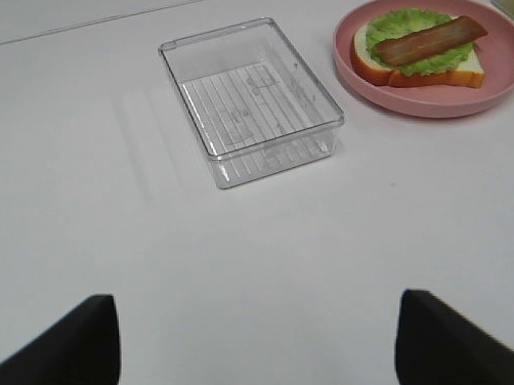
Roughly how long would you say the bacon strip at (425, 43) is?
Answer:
12.3 cm
